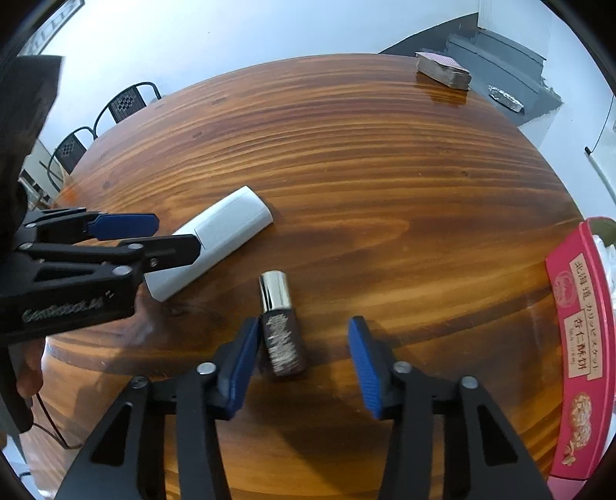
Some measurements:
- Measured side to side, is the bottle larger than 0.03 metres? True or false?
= False
